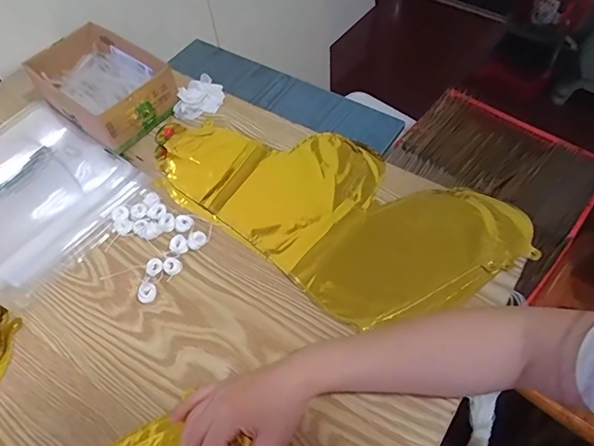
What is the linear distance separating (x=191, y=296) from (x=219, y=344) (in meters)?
0.066

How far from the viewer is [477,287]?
483mm

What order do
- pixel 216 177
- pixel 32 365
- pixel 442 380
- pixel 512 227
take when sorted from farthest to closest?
pixel 216 177, pixel 512 227, pixel 32 365, pixel 442 380

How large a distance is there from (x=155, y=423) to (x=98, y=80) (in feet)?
1.618

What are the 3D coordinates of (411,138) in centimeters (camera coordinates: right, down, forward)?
(24.2, -17.8, 94.9)

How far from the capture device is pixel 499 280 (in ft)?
1.599

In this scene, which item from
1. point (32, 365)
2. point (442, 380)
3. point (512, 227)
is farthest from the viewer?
point (512, 227)

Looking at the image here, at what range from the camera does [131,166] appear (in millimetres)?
607

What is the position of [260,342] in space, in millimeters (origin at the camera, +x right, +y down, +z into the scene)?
(-38, 123, 463)

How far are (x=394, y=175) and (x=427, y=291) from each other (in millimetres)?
166

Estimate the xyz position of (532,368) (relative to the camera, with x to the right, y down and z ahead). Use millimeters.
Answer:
(196, 121, 374)

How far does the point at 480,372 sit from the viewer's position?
38.8 centimetres

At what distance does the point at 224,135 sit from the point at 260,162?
0.213 ft

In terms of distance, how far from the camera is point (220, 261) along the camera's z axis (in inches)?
20.44

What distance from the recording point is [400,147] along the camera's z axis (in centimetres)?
93.6

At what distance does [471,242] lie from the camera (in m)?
0.516

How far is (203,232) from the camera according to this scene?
53.4 cm

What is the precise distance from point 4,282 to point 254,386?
33.1 cm

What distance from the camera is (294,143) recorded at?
2.014 feet

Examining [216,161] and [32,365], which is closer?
[32,365]

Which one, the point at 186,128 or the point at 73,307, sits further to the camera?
the point at 186,128

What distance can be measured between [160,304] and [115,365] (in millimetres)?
74
